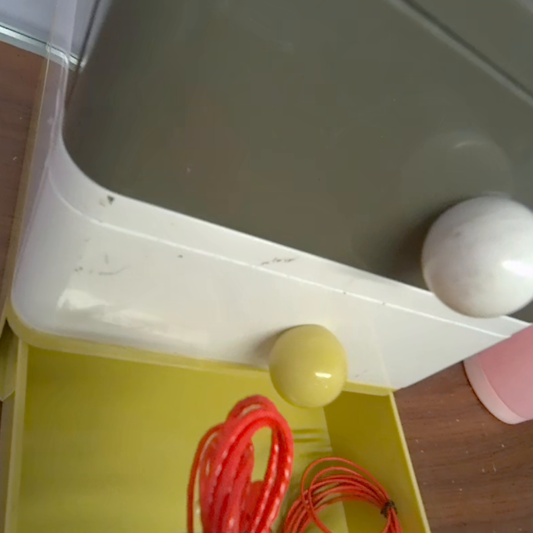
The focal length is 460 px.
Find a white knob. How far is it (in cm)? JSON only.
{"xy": [488, 247], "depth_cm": 10.9}
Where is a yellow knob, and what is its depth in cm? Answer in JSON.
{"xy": [307, 357], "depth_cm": 16.0}
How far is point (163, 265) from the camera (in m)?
0.129
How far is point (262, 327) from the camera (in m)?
0.164
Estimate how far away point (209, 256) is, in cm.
12.6
